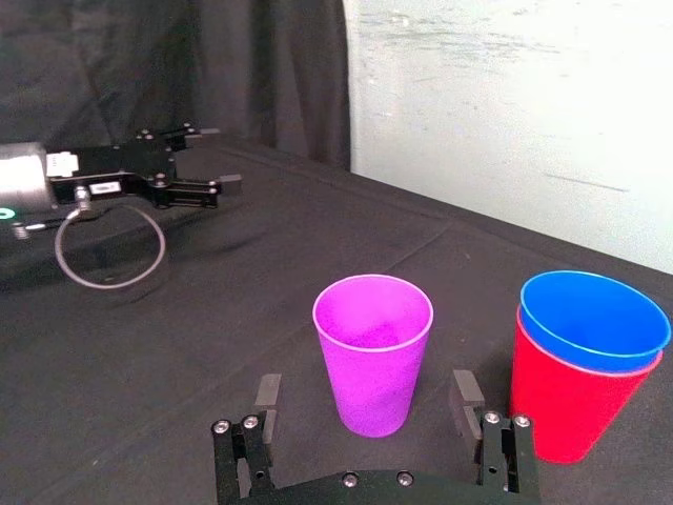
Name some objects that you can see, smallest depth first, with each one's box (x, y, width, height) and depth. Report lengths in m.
1. red cup: [510, 307, 152, 157], 0.196 m
2. blue cup: [521, 270, 150, 102], 0.229 m
3. purple cup: [313, 275, 120, 163], 0.264 m

